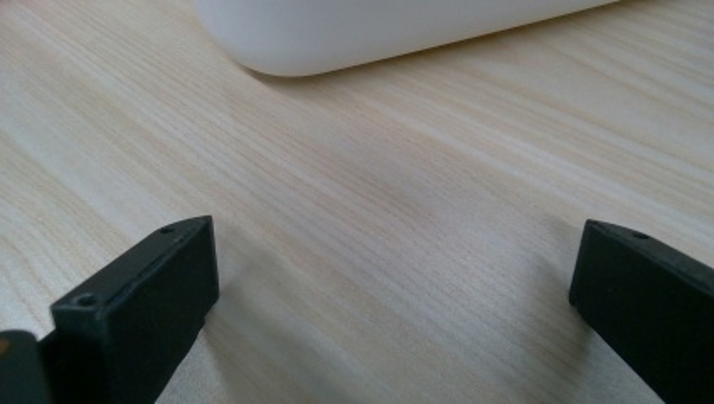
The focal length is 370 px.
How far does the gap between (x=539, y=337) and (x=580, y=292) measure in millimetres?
19

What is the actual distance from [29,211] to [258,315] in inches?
3.07

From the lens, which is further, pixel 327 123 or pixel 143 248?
pixel 327 123

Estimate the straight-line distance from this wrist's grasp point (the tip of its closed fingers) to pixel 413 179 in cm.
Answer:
1.7

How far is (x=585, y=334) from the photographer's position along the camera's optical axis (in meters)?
0.10

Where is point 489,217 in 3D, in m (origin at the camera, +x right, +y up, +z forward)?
(0.040, -0.005, 0.110)

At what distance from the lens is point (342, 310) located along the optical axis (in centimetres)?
9.7

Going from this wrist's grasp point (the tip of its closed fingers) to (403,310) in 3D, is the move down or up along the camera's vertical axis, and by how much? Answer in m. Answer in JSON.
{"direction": "down", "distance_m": 0.022}

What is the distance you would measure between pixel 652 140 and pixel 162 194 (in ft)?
0.53

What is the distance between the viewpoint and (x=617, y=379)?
0.297ft

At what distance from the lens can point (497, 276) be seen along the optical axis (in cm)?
10.2

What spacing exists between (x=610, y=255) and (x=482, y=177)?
0.05 meters

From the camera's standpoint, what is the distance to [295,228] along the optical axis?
0.11 m

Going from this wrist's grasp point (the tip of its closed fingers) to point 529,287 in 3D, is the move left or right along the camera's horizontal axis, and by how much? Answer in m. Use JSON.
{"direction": "right", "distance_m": 0.039}

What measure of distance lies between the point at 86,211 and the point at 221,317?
5.4 centimetres

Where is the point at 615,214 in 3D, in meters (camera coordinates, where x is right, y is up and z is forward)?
(0.079, -0.004, 0.111)

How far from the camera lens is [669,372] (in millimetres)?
62

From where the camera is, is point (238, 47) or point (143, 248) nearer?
point (143, 248)

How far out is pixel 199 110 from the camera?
125mm

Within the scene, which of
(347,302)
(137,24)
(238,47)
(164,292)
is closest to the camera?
(164,292)

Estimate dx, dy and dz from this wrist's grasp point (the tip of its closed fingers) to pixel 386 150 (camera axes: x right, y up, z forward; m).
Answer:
(0.001, 0.023, 0.007)

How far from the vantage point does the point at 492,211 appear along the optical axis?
11.1cm

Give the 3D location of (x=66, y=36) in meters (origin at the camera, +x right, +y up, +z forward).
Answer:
(-0.113, 0.065, 0.142)

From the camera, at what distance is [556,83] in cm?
13.3

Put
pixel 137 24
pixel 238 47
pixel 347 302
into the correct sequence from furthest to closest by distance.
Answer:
pixel 137 24 → pixel 238 47 → pixel 347 302

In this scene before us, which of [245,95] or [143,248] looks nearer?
[143,248]

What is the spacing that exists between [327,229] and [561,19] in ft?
0.42
